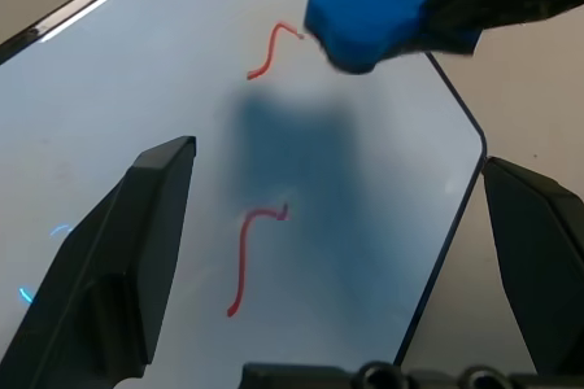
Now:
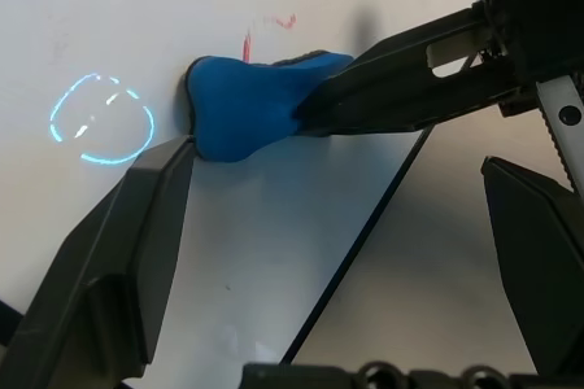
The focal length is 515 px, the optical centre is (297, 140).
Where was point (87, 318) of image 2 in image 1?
on the gripper
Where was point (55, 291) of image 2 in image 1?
on the gripper
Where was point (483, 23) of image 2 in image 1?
moved
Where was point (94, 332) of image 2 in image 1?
on the gripper
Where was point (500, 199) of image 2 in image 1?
on the gripper
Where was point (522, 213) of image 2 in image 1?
on the gripper
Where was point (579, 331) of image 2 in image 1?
on the gripper
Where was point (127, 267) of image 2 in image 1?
on the gripper
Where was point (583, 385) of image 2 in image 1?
on the gripper
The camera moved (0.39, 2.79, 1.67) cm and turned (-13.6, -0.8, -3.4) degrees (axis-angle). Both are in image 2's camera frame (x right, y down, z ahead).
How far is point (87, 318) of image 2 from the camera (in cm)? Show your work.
Same point in image 1: it moves with the camera, so can't triangulate
Depth by eye ≈ 7.5 cm
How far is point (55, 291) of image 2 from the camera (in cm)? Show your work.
Same point in image 1: it moves with the camera, so can't triangulate
Depth by eye ≈ 7.4 cm
